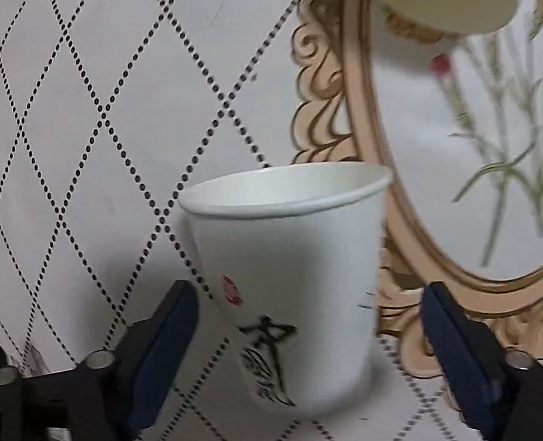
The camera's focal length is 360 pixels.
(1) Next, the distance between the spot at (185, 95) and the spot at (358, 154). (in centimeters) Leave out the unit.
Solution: 8.4
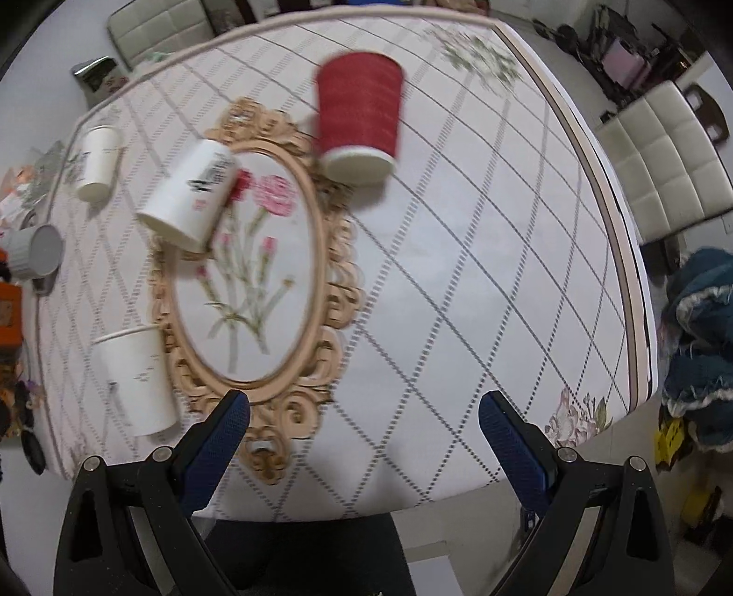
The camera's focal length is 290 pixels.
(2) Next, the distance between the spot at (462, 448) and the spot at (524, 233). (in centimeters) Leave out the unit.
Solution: 20.3
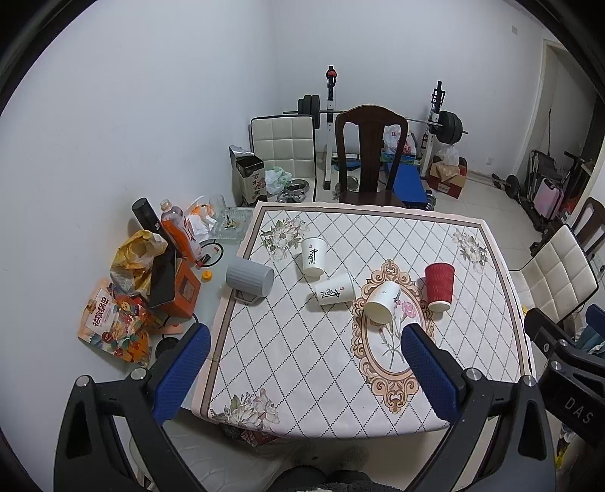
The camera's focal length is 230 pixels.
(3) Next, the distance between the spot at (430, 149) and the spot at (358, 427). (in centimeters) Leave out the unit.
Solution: 232.4
